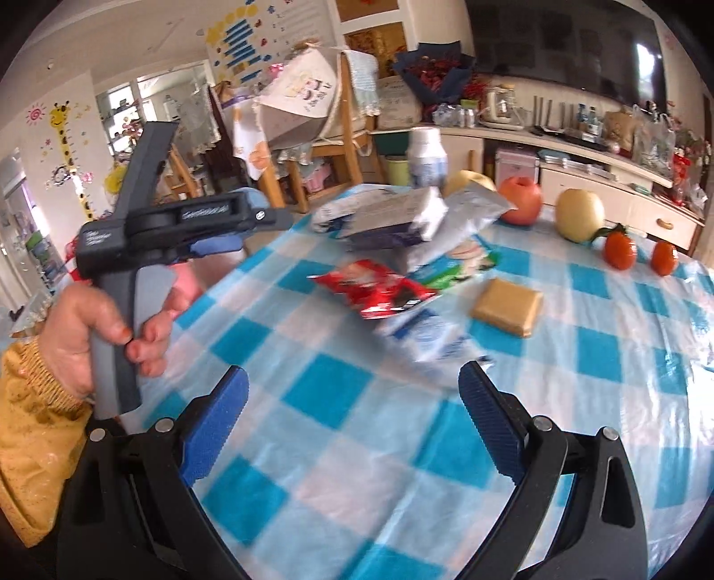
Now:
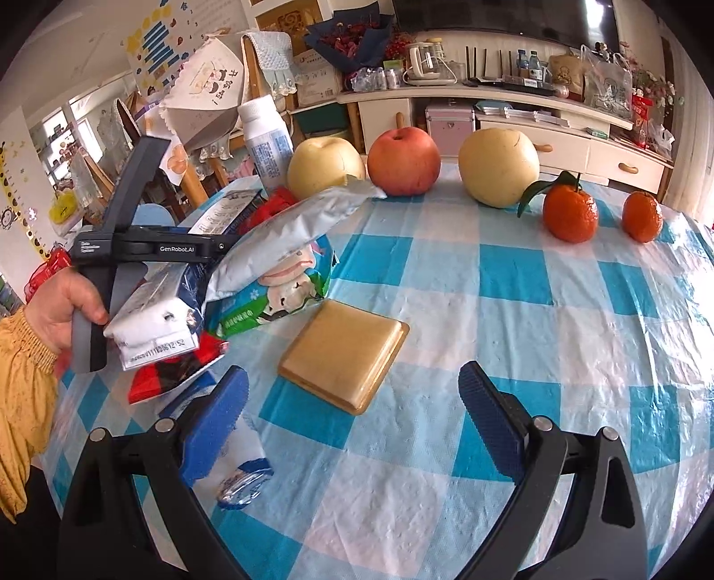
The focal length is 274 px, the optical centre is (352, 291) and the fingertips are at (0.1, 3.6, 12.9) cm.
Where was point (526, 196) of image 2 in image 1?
[594, 236]
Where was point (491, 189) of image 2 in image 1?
[575, 230]
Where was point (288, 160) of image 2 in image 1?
[441, 181]
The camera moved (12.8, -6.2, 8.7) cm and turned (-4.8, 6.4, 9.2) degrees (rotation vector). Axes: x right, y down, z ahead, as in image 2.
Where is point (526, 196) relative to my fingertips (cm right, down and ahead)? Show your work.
In image 1: (594, 236)
Lens distortion: too large to triangulate
Estimated depth ≈ 20.2 cm
Right of the camera ≈ 15.9 cm
Down from the camera ≈ -8.6 cm
From the fingertips = (right, down, depth) - fingertips = (15.9, -8.6, 20.2) - (0.1, 3.6, 12.9) = (15.8, -12.2, 7.3) cm
Between the fingers? no
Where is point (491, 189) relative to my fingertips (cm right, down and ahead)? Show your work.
In image 1: (575, 230)
Lens distortion: too large to triangulate
Estimated depth ≈ 21.4 cm
Right of the camera ≈ 12.6 cm
Down from the camera ≈ -9.2 cm
From the fingertips = (right, down, depth) - fingertips = (12.6, -9.2, 21.4) - (0.1, 3.6, 12.9) = (12.5, -12.8, 8.5) cm
Between the fingers? no
